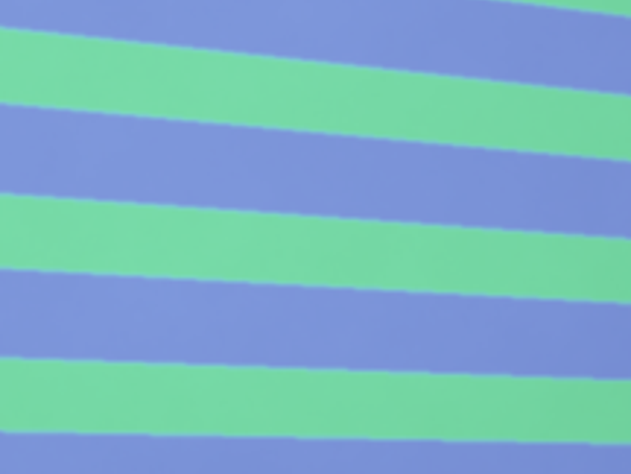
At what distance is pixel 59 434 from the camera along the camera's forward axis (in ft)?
0.886

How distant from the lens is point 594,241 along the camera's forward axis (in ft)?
1.069

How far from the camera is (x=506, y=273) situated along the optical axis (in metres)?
0.316

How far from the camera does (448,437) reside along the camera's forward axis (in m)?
0.311
